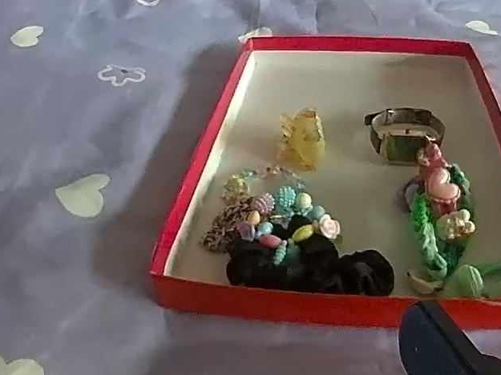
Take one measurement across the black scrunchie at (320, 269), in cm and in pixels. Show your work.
Actual size ≈ 8.4 cm
Edges: (230, 256), (392, 268)
Apparent size = √((392 − 230)² + (268 − 256)²) = 162 px
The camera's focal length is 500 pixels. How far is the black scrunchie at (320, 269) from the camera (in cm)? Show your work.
Depth = focal length × actual size ÷ apparent size = 500 × 8.4 ÷ 162 = 25.9 cm
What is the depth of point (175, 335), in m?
0.24
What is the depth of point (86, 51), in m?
0.47
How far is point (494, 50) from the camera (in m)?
0.42
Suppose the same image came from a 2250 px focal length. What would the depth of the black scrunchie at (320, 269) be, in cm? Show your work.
Depth = focal length × actual size ÷ apparent size = 2250 × 8.4 ÷ 162 = 116.7 cm
